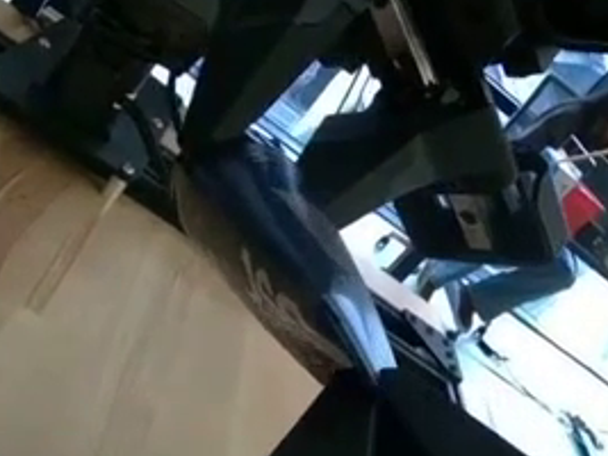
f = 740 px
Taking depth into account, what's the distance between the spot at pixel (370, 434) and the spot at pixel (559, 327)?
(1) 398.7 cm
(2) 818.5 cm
(1) 398.7 cm
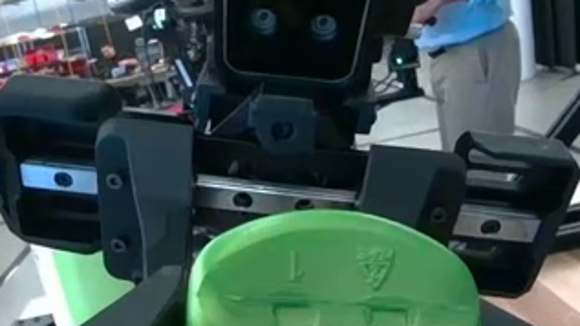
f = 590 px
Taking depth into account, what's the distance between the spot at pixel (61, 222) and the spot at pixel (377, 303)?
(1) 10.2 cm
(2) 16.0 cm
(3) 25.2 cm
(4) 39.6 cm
(2) 16.0 cm
